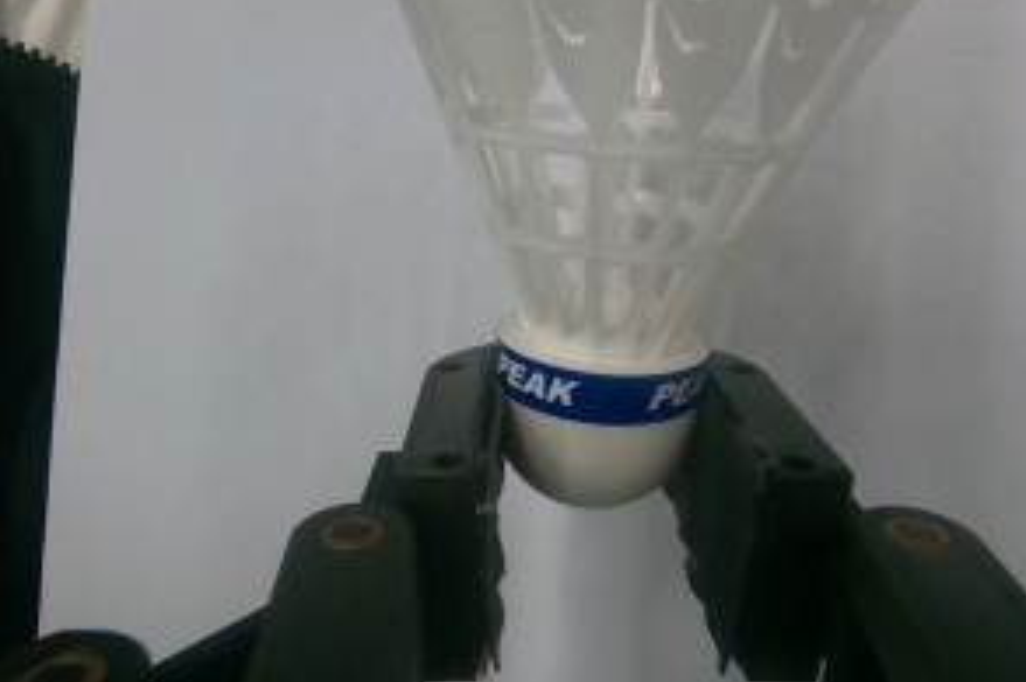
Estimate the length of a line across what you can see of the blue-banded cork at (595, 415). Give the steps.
Real span: about 1.7 cm
Endpoints: (514, 407), (688, 425)
Apparent span = sqrt((688 - 514)^2 + (425 - 407)^2) = 175 px
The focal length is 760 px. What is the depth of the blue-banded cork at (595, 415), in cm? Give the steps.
Distance = focal length * real span / apparent span = 760 * 1.7 / 175 = 7.4 cm
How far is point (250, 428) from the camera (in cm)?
17.0
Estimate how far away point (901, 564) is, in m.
0.064
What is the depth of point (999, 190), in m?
0.161
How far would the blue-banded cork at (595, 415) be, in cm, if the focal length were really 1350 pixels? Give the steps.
Distance = focal length * real span / apparent span = 1350 * 1.7 / 175 = 13.1 cm
